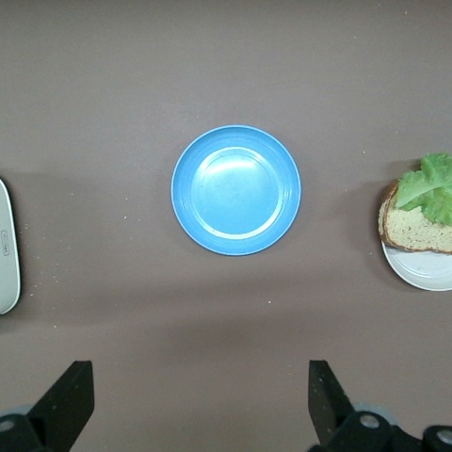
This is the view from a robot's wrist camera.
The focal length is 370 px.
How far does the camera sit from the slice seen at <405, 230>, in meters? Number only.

0.560

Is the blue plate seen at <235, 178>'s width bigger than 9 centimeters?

Yes.

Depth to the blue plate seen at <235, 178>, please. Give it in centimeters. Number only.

57.5

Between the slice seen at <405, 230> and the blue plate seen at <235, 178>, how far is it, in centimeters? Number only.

27.4

